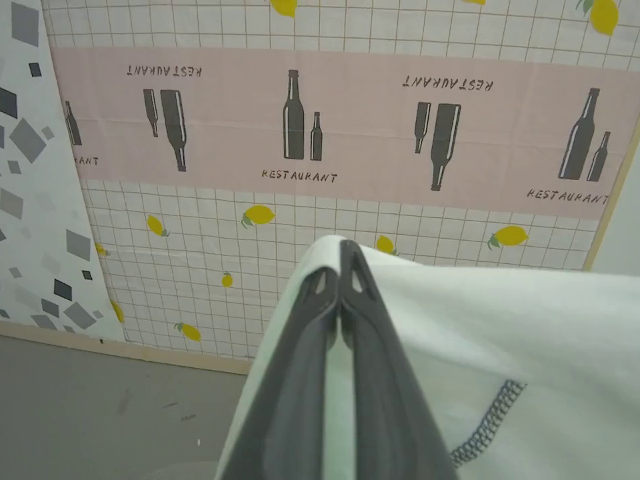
How far back is the spot at x=66, y=108 relative to the spot at x=521, y=53, as seen by the camera?
(A) 16.1cm
(B) 9.7cm
(C) 5.9cm
Answer: (A)
How far back is the spot at x=21, y=298 relative to the spot at x=345, y=17, as seen by the camera?
(A) 45.1cm
(B) 24.0cm
(C) 84.9cm
Answer: (A)
I need to know: is the printed screen located at x=327, y=133 over 200cm from the camera?
(A) No
(B) Yes
Answer: (A)
Give the depth of the spot at x=553, y=91 relative to the camera.
(A) 191.6cm
(B) 62.1cm
(C) 109.1cm
Answer: (B)
i need the depth for the spot at x=473, y=83
(A) 63.5cm
(B) 133.1cm
(C) 30.4cm
(D) 14.5cm
Answer: (A)
Report the depth value at the spot at x=371, y=18.
(A) 61.1cm
(B) 15.0cm
(C) 30.3cm
(D) 123.5cm
Answer: (A)
